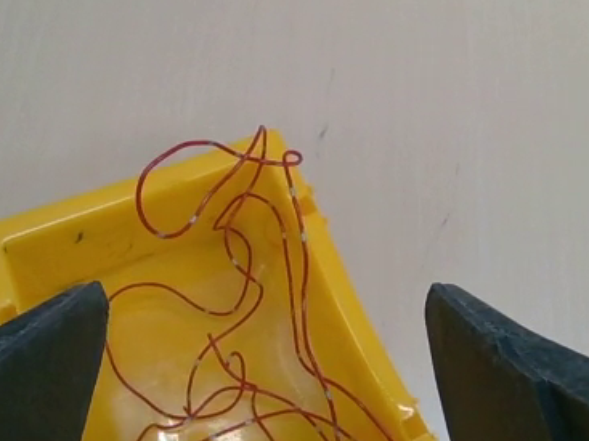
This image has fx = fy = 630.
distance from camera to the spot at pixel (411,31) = 37.3 cm
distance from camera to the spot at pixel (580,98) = 37.4 cm
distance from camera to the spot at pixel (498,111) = 36.2 cm
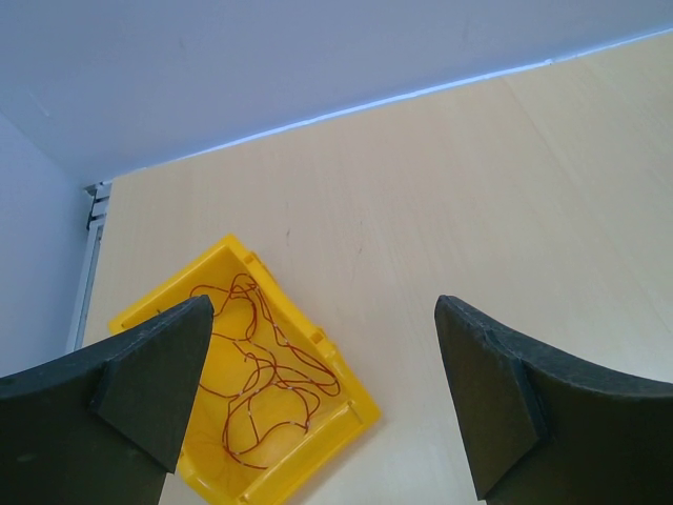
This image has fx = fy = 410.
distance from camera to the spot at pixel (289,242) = 41.9 cm
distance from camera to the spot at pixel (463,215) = 39.9 cm
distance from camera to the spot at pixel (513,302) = 34.5 cm
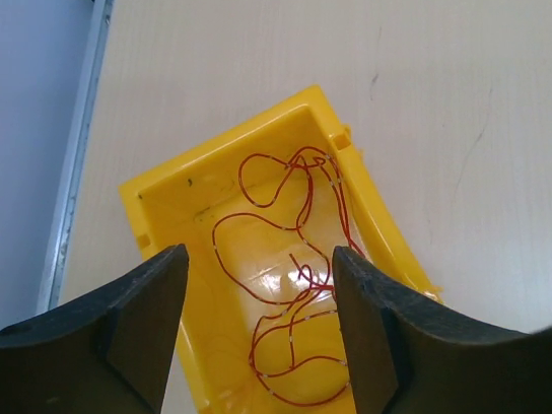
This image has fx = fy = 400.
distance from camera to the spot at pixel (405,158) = 26.3 cm
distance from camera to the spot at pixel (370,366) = 9.7 cm
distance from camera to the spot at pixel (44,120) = 33.0 cm
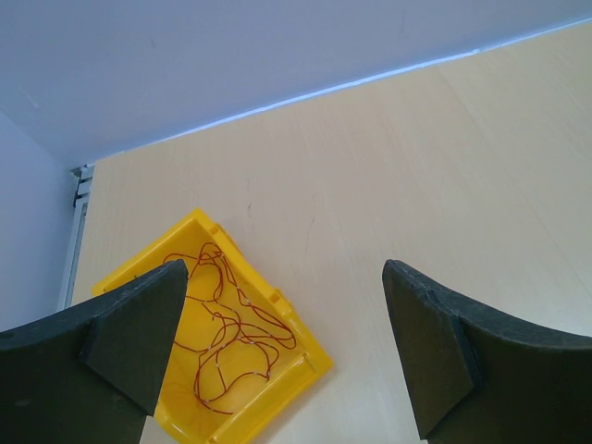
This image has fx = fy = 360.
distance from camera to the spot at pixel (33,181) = 47.1 cm
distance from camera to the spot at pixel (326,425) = 29.4 cm
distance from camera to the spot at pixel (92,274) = 42.0 cm
